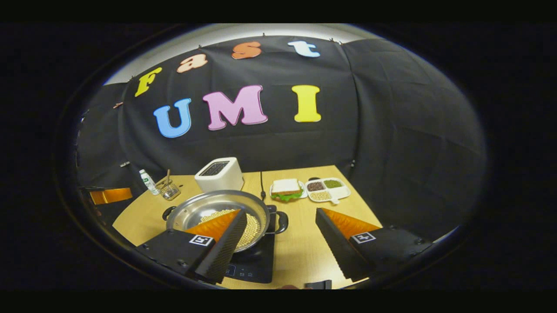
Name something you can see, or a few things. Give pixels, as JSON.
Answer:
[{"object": "cooktop", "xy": [254, 265]}]

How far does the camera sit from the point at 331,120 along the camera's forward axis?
2.173 feet

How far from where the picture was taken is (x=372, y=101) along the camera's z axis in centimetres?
47.3

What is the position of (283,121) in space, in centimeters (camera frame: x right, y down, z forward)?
(2.2, -27.3, 66.1)

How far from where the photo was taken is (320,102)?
0.61 m

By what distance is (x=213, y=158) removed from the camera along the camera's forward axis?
0.75 meters

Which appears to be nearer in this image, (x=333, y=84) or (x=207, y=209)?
(x=207, y=209)

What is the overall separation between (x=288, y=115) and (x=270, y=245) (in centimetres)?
65.0

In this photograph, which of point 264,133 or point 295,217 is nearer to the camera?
point 295,217

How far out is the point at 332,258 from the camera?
19.8 cm

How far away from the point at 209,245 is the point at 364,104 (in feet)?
2.85

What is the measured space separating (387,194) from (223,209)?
82.3cm

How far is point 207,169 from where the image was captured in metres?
0.46

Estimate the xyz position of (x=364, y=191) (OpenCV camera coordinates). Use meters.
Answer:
(0.589, 0.188, 0.744)

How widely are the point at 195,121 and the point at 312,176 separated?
74.2cm

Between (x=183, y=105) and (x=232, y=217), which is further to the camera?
(x=183, y=105)

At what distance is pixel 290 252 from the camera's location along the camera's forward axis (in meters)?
0.24

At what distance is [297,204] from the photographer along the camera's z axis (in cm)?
40.7
